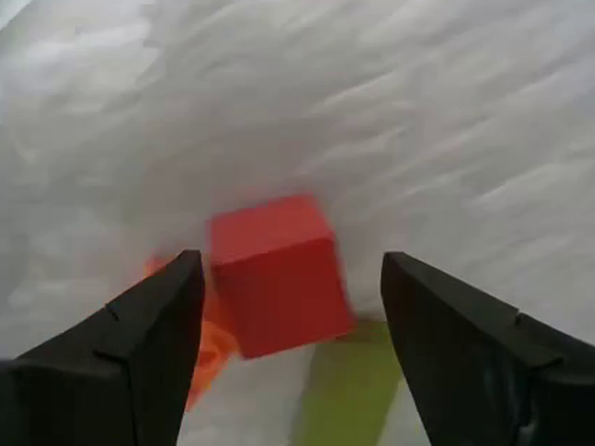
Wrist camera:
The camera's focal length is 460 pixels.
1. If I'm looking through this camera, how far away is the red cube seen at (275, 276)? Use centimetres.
10.9
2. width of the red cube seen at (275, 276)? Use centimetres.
2.9
